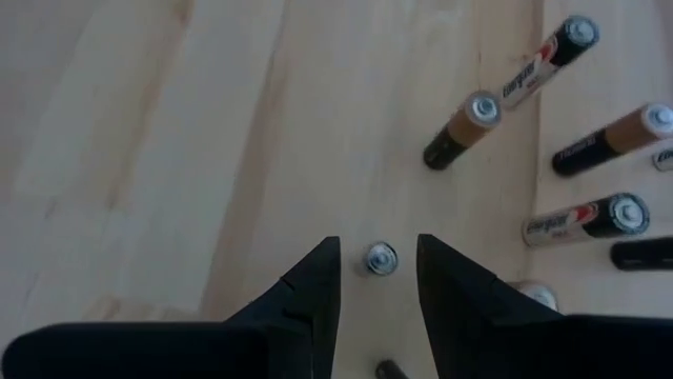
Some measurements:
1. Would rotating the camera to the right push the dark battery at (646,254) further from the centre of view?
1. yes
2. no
2. no
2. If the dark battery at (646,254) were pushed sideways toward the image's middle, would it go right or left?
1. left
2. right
1. left
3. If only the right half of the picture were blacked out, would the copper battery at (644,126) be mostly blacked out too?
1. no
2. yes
2. yes
